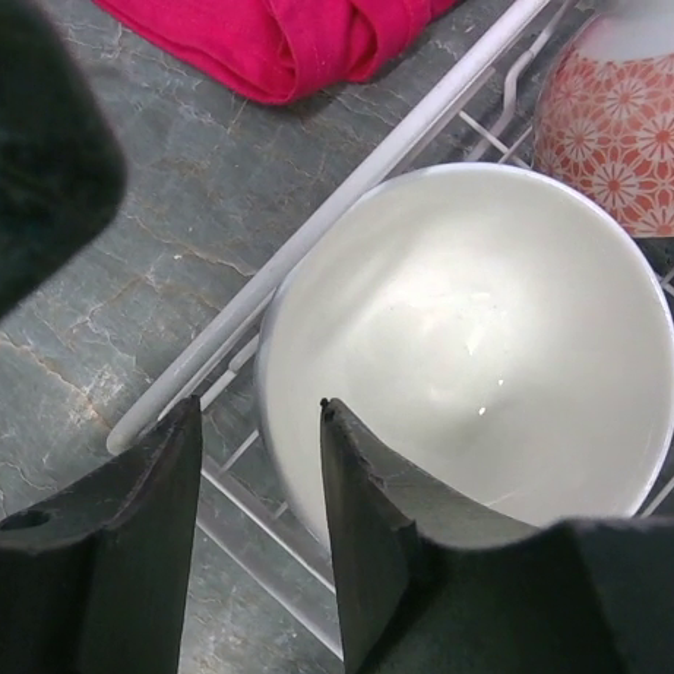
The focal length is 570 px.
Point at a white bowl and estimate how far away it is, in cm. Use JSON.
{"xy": [483, 315], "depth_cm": 18.2}
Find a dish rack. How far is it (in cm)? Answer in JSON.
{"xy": [246, 518], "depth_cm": 25.8}
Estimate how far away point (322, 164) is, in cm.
26.8
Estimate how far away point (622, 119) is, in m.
0.155
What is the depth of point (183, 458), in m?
0.111
